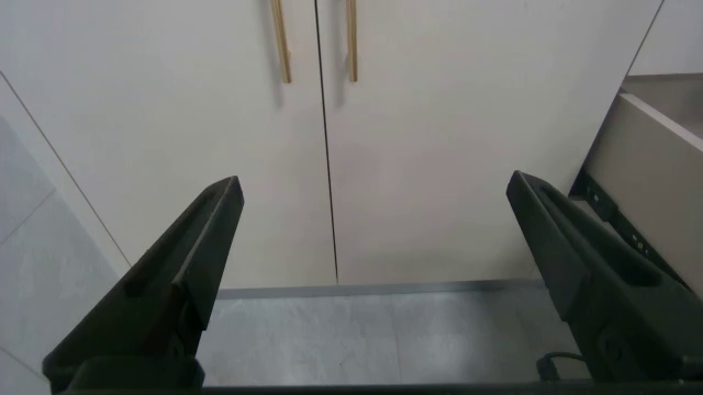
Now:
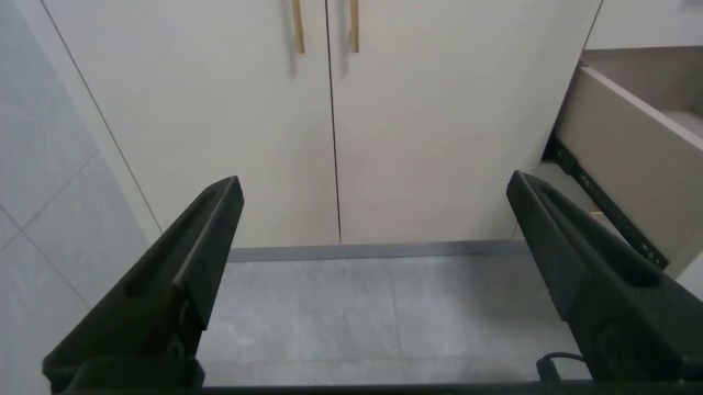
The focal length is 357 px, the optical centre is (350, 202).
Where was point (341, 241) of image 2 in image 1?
[338, 282]
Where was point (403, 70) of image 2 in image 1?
[411, 100]
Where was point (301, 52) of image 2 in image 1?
[288, 81]
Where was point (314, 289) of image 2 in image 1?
[309, 331]
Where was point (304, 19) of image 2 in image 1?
[291, 41]
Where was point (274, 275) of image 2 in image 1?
[264, 315]
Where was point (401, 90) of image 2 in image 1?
[408, 122]
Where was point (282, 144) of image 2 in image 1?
[269, 182]
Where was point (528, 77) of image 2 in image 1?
[560, 106]
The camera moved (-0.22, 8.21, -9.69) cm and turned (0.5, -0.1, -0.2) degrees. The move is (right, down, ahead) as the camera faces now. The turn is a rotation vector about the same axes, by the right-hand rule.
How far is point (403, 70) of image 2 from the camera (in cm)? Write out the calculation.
Match in image 1: (411, 100)
Lens distortion: small
Corrected for the turn = (411, 100) rotated by (-0.5, 0.1, 0.2) degrees = (412, 104)
Shift in y = 104 - 70 = 34 px
Pixels from centre = 104 - 202 = -98 px
Depth = (focal length · move down - pixels from centre · move ahead) / shift = (357 · 8.21 - (-98) · (-9.69)) / 34 = (2930.97 - 949.62) / 34 = 1981.35 / 34 = 58.3 cm
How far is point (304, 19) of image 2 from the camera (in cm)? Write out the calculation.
Match in image 1: (291, 41)
Lens distortion: small
Corrected for the turn = (291, 41) rotated by (-0.5, 0.1, 0.2) degrees = (292, 45)
Shift in y = 45 - 19 = 26 px
Pixels from centre = 45 - 202 = -157 px
Depth = (focal length · move down - pixels from centre · move ahead) / shift = (357 · 8.21 - (-157) · (-9.69)) / 26 = (2930.97 - 1521.33) / 26 = 1409.64 / 26 = 54.2 cm
